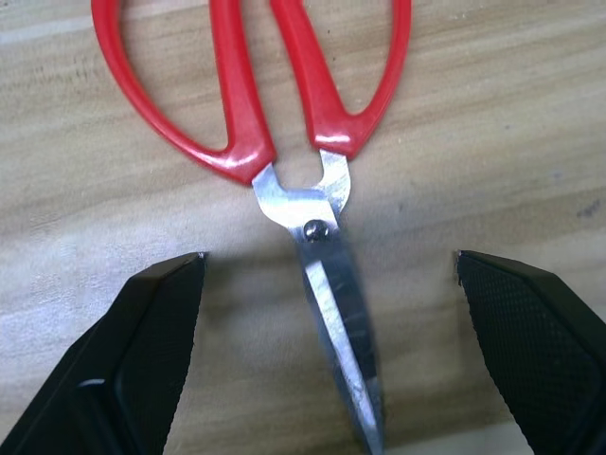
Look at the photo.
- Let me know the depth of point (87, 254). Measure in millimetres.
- Somewhere near 105 millimetres.
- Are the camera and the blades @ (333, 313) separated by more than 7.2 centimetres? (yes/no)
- yes
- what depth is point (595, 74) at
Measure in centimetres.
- Somewhere near 11.2 centimetres.
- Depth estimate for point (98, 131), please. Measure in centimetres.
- I'd say 10.8 centimetres.
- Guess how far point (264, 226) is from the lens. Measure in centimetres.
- I'd estimate 10.6 centimetres.
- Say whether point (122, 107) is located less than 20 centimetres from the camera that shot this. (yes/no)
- yes
